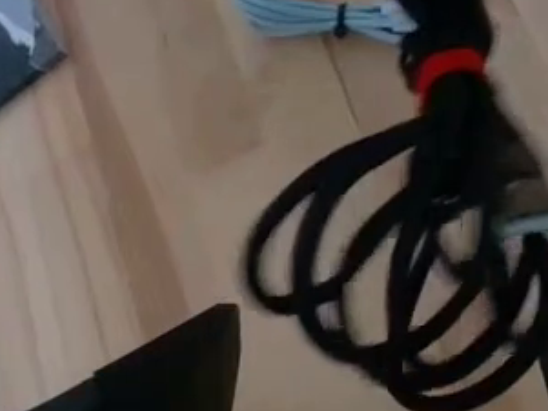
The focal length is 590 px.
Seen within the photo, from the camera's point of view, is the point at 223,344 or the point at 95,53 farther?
the point at 95,53

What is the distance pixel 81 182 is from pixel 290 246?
127 millimetres

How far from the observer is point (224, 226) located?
0.988ft

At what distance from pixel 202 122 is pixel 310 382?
0.476 feet

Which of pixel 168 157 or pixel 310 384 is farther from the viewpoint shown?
pixel 168 157

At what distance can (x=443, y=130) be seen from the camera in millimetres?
144

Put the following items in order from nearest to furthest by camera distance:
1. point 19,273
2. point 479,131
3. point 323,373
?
1. point 479,131
2. point 323,373
3. point 19,273

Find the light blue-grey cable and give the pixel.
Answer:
[310, 13]

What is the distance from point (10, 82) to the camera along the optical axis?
36.4cm

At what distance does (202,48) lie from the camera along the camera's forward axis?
1.085 feet

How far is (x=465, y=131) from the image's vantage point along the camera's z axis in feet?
0.466

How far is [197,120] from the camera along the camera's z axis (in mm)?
321

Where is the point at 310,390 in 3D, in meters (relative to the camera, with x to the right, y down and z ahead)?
(0.017, 0.085, 0.266)

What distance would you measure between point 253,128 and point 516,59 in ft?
0.437

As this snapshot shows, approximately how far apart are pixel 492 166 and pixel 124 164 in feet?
0.771

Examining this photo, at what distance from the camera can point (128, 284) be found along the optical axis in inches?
12.30

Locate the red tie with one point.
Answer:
[448, 64]

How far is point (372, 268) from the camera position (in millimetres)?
271

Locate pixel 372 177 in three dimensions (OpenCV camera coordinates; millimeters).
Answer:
(48, -13, 280)
